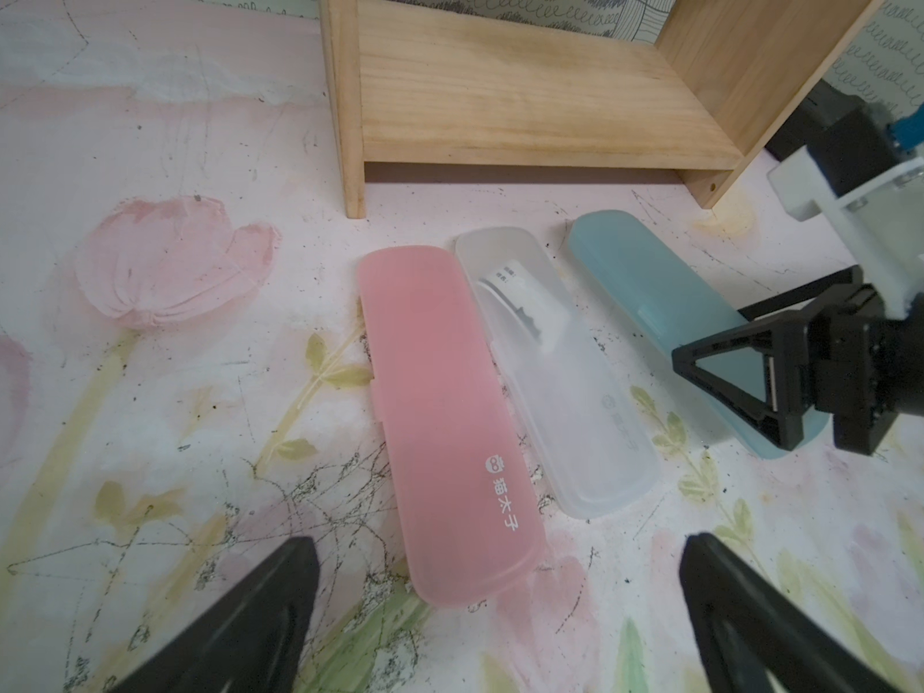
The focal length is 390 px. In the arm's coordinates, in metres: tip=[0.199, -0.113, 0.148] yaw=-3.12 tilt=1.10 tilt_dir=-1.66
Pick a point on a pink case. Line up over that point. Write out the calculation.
Pink case: at (474, 535)
Spot straight below the gripper: (446, 593)
Error right in the image ≈ 0.012 m
Error up in the image ≈ 0.024 m
Image right, in the arm's axes = (cos(yaw), sin(yaw)) = (cos(-3.12), sin(-3.12)) = (-1.000, -0.022)
Image up, in the arm's axes = (-sin(yaw), cos(yaw)) = (0.022, -1.000)
Move = error right · image right + error up · image up = 0.012 · (-1.000, -0.022) + 0.024 · (0.022, -1.000) = (-0.011, -0.024) m
New position = tip + move = (0.199, -0.113) + (-0.011, -0.024) = (0.188, -0.137) m
Distance to move = √((-0.011)² + (-0.024)²) = 0.026 m
Already lined up (within 0.02 m)? 0.026 ≥ 0.02, so no
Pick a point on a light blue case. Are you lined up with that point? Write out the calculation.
Light blue case: at (655, 287)
Spot straight below the gripper: (446, 593)
Error right in the image ≈ 0.138 m
Error up in the image ≈ 0.184 m
Image right, in the arm's axes = (cos(yaw), sin(yaw)) = (cos(-3.12), sin(-3.12)) = (-1.000, -0.022)
Image up, in the arm's axes = (-sin(yaw), cos(yaw)) = (0.022, -1.000)
Move = error right · image right + error up · image up = 0.138 · (-1.000, -0.022) + 0.184 · (0.022, -1.000) = (-0.134, -0.187) m
New position = tip + move = (0.199, -0.113) + (-0.134, -0.187) = (0.065, -0.300) m
Distance to move = √((-0.134)² + (-0.187)²) = 0.230 m
Lined up (within 0.02 m)? 0.230 ≥ 0.02, so no
